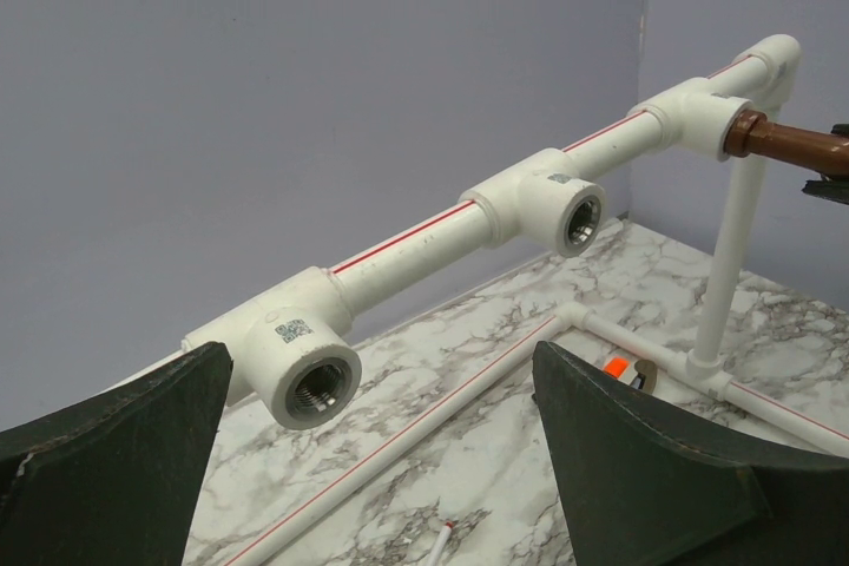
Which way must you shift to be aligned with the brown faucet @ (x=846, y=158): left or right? Right
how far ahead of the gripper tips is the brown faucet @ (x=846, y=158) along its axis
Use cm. 14.0 cm
